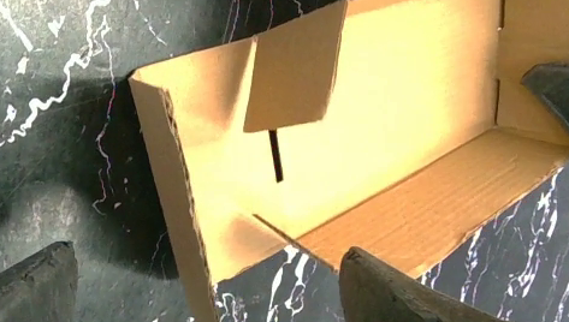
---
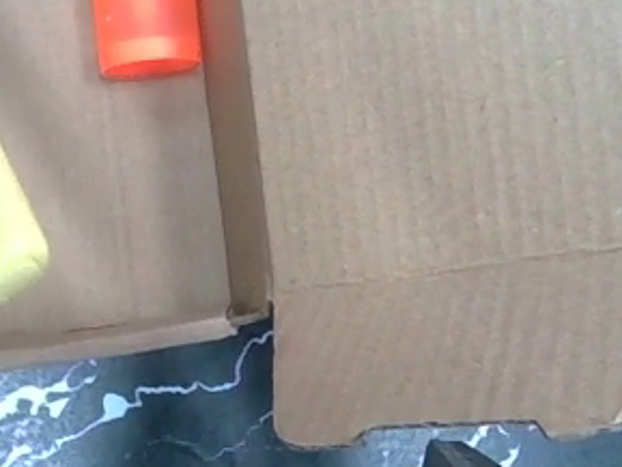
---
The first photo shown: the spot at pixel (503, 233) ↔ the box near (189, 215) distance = 312 mm
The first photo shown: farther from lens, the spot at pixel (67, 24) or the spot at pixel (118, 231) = the spot at pixel (118, 231)
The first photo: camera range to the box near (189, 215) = 161 mm
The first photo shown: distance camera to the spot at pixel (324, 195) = 245 mm
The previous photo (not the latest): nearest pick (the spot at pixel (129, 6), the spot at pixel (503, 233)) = the spot at pixel (129, 6)
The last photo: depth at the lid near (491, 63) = 182 mm
